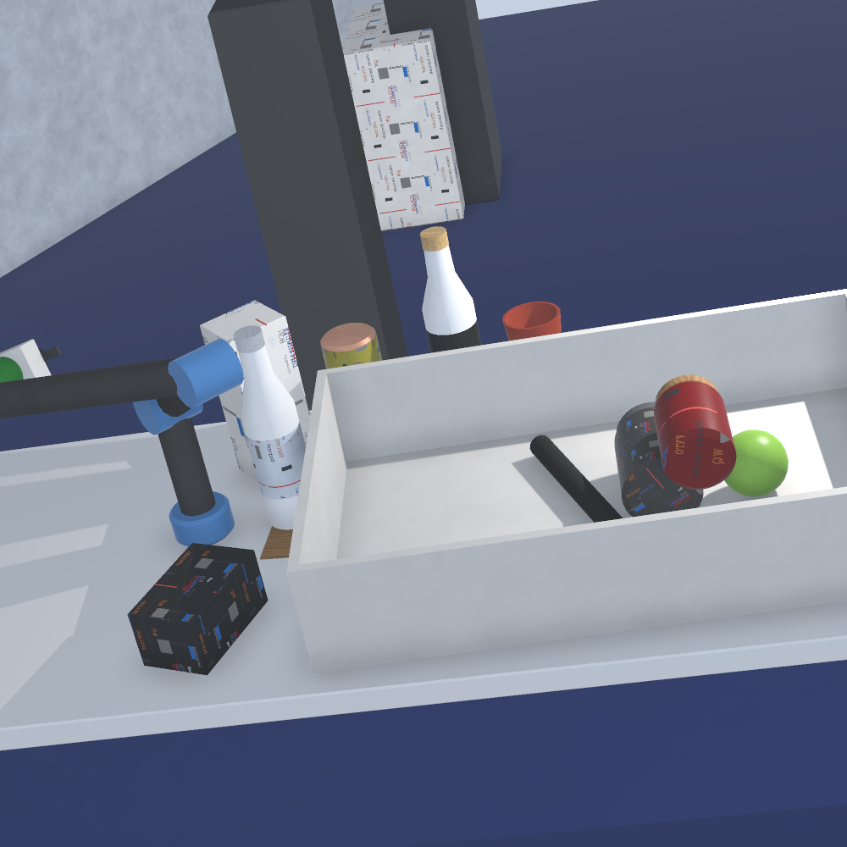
What's the z-distance of the jar at (694, 433) from the camera?
1.71 meters, roughly.
Not the pixel distance, the real one: how far is the bottle at (270, 429) from the box at (198, 608)?
I get 0.24 meters.
Work out how far the surface at (135, 122) is from the jar at (694, 433).
My estimate is 3.87 meters.
How much distance separates the camera from the bottle at (270, 429)?
That's 1.90 meters.
